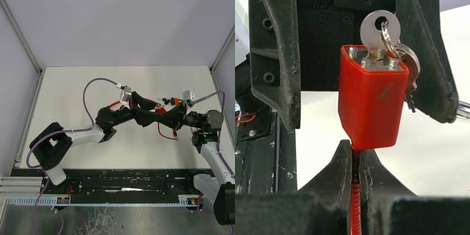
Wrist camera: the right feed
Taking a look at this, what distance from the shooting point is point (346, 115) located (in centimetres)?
11.9

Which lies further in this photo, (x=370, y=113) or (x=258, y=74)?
(x=258, y=74)

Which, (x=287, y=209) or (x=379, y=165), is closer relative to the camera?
(x=287, y=209)

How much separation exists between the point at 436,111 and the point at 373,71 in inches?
1.61

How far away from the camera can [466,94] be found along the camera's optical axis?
54.1 cm

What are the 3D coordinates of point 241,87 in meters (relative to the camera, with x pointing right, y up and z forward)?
(-0.227, 0.061, 0.559)

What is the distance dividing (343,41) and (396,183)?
0.105m

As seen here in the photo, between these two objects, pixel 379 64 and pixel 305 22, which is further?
pixel 305 22

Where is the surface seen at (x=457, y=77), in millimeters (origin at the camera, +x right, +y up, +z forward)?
(227, 86, 581)

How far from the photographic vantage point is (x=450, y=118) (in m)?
0.114

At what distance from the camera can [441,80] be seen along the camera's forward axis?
0.384 ft

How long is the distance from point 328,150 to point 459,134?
239mm

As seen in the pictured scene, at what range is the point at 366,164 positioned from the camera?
104 mm

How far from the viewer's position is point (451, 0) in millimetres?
851

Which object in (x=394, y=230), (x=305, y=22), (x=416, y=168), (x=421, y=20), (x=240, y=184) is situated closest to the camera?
(x=394, y=230)

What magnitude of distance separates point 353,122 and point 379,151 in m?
0.385

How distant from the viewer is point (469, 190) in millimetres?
402

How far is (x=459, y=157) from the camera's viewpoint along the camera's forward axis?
445 mm

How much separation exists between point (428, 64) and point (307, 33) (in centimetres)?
7.5

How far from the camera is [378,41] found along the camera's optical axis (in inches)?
4.29

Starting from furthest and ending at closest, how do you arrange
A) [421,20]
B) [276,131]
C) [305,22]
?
[276,131], [305,22], [421,20]

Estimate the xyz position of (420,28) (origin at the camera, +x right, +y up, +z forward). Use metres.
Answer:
(0.034, 0.044, 0.133)

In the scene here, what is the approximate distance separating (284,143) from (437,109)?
47.5 cm
